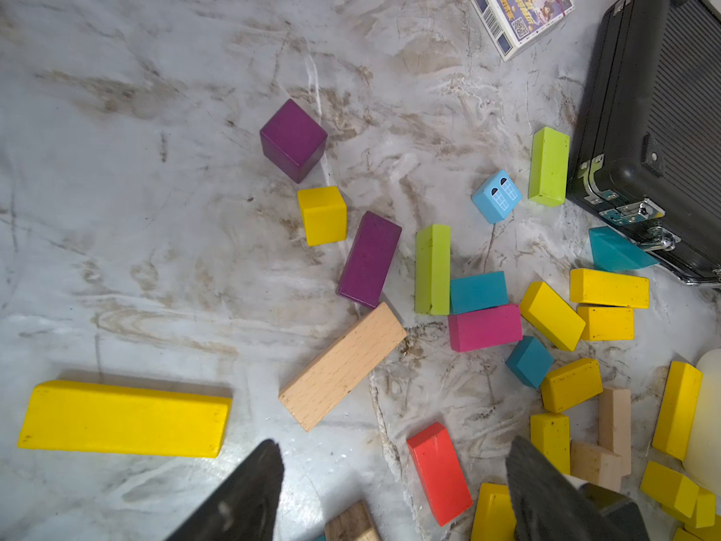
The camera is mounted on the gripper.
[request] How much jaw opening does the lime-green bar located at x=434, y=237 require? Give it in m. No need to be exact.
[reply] 0.03 metres
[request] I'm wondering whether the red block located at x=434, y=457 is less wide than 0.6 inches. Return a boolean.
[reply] false
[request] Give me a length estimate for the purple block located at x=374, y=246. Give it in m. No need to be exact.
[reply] 0.06 metres
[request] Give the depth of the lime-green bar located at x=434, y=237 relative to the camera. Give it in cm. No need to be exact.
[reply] 21 centimetres
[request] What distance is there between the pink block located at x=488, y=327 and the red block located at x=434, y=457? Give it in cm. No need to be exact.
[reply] 10 centimetres
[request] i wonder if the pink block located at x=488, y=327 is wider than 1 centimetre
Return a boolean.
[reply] true
